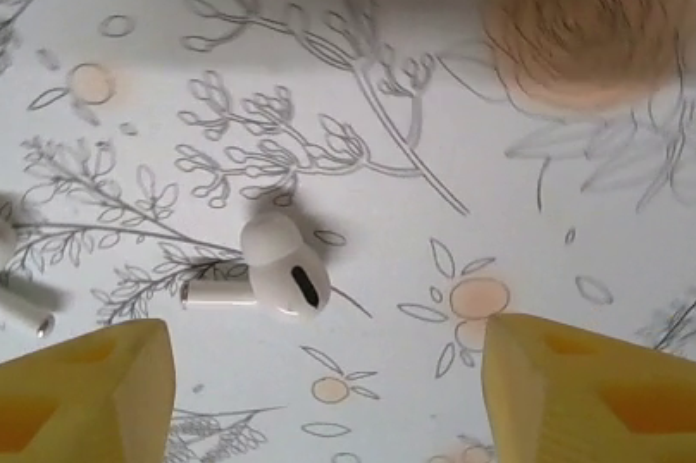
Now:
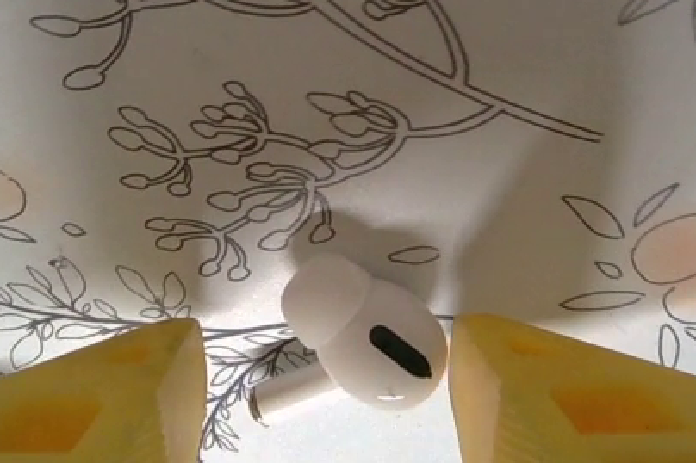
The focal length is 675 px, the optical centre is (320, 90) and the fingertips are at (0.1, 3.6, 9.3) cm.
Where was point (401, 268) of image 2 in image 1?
[318, 242]
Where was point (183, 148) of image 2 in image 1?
[230, 111]
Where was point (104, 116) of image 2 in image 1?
[194, 70]
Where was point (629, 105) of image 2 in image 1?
[490, 202]
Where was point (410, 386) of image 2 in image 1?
[304, 309]
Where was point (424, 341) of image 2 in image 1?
[321, 286]
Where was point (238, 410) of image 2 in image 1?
[161, 295]
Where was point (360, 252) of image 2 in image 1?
[301, 221]
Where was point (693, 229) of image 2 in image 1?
[491, 289]
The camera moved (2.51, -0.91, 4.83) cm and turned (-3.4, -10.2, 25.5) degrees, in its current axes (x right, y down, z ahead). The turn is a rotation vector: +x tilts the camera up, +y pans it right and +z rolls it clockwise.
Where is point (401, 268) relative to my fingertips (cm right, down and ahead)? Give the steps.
Same point in image 1: (318, 242)
Lens distortion: small
With the camera's turn undone = (318, 242) rotated by (3.4, 10.2, -25.5) degrees = (493, 164)
Disparity in y = 164 − 268 = -104 px
Pixels from centre = 164 − 90 = 74 px
Depth = (focal length × move down − pixels from centre × move ahead) ÷ disparity = (675 × (-0.91) − 74 × 4.83) ÷ (-104) = (-614.25 − 357.42) ÷ (-104) = -971.67 ÷ (-104) = 9.3 cm
Right of the camera = (x − centre x) × depth ÷ focal length = (401 − 320) × 9.3 ÷ 675 = 1.1 cm
Down from the camera = (y − centre y) × depth ÷ focal length = (268 − 90) × 9.3 ÷ 675 = 2.5 cm
Offset = (right, down, depth) − fingertips = (1.1, 2.5, 9.3) − (0.1, 3.6, 9.3) = (1.0, -1.1, 0.0) cm
Is that point where the fingertips would close? yes
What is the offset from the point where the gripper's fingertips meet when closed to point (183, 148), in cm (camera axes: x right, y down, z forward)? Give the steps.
Same point in image 1: (230, 111)
Lens distortion: small
With the camera's turn undone = (230, 111) rotated by (3.4, 10.2, -25.5) degrees = (356, 82)
Disparity in x = 356 − 183 = 173 px
Pixels from centre = 356 − 320 = 36 px
Depth = (focal length × move right − pixels from centre × move ahead) ÷ disparity = (675 × 2.51 − 36 × 4.83) ÷ 173 = (1694.25 − 173.88) ÷ 173 = 1520.37 ÷ 173 = 8.8 cm
Right of the camera = (x − centre x) × depth ÷ focal length = (183 − 320) × 8.8 ÷ 675 = -1.8 cm
Down from the camera = (y − centre y) × depth ÷ focal length = (148 − 90) × 8.8 ÷ 675 = 0.8 cm
Offset = (right, down, depth) − fingertips = (-1.8, 0.8, 8.8) − (0.1, 3.6, 9.3) = (-1.9, -2.8, -0.5) cm
Is that point where the fingertips would close? no
